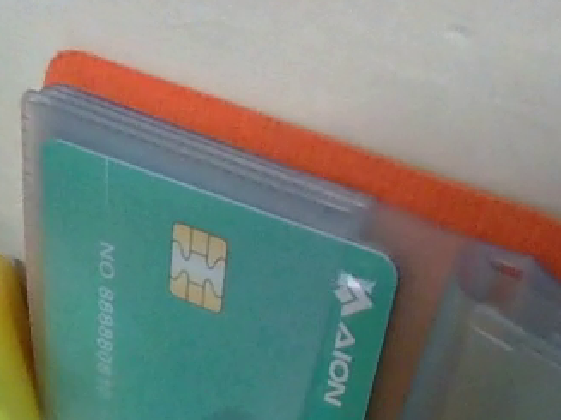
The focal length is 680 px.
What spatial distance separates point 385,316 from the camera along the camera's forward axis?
0.075 metres

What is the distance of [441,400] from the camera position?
0.076 m

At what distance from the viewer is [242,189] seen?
8.1cm

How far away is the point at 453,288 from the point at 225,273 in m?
0.028

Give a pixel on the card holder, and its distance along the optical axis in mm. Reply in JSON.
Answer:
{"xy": [534, 249], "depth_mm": 69}

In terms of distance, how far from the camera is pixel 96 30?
9.9 centimetres

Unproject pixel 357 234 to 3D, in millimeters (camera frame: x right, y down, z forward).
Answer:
(9, 3, 75)

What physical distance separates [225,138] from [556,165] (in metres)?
0.041

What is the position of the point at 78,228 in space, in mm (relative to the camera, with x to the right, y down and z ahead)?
(-28, 3, 96)

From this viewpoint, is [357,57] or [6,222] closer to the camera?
[357,57]

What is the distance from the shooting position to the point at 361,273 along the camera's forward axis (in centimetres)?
7.5

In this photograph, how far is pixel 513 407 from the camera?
71 millimetres

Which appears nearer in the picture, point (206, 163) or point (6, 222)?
point (206, 163)

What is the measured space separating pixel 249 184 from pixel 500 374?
36 mm

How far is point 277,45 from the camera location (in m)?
0.084

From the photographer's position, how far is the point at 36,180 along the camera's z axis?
9.8 centimetres

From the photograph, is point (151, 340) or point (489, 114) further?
point (151, 340)
